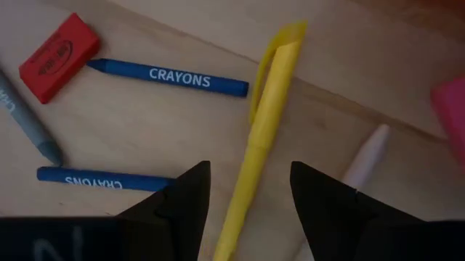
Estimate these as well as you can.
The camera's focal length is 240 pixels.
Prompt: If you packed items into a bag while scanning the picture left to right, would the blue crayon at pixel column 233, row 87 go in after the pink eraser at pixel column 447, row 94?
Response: no

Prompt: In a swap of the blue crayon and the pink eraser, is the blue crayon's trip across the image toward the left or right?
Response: right

